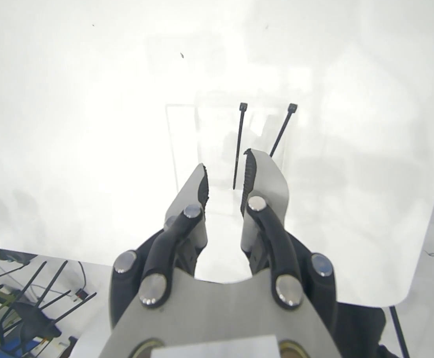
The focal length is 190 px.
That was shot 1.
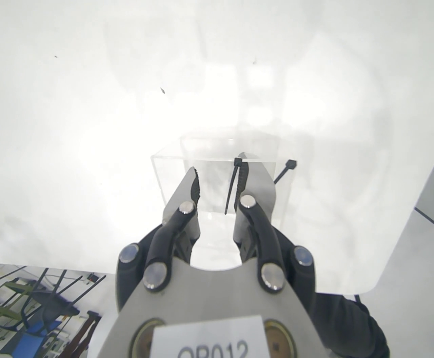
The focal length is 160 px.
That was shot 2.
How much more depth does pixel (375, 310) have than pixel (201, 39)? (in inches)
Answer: Around 59.1 inches, I think.
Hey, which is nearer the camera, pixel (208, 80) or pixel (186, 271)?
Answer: It looks like pixel (186, 271) is nearer.
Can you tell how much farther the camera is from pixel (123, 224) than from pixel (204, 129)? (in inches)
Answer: Close to 3.6 inches.
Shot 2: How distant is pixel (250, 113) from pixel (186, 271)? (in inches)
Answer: About 4.3 inches apart.
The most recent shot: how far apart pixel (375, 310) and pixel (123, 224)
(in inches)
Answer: Close to 104.8 inches.
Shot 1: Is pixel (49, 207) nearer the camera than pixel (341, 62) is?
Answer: No
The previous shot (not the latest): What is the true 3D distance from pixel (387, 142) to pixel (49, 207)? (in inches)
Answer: Somewhere around 18.8 inches.
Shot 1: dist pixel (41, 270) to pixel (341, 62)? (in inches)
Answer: Estimated: 140.3 inches.
